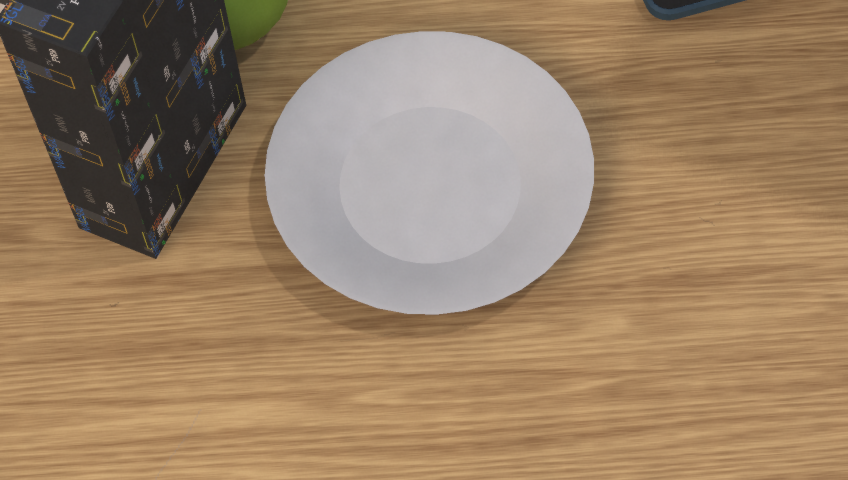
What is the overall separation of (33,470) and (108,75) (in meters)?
0.182

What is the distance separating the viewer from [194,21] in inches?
29.54

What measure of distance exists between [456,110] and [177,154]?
135 mm

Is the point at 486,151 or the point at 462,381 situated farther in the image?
the point at 486,151

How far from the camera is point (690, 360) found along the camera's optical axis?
30.60 inches

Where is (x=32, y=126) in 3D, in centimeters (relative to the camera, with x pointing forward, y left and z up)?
(84.5, 18.4, 5.3)

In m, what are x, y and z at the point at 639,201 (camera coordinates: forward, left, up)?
(0.816, -0.098, 0.018)

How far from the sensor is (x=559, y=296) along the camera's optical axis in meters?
0.794

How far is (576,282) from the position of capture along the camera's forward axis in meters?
0.797

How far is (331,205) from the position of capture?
2.663 ft

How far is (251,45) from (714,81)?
0.221 m

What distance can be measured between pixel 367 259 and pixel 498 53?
0.391ft

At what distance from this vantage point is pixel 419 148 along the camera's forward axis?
82.8cm

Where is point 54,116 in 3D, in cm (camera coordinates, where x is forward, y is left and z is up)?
(72.4, 14.9, 5.0)

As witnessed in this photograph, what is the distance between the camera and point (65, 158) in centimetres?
75.6

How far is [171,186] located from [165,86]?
6.2 cm

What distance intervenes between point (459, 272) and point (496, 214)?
36 mm

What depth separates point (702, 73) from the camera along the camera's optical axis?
84.8 cm

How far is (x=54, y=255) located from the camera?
0.811 metres
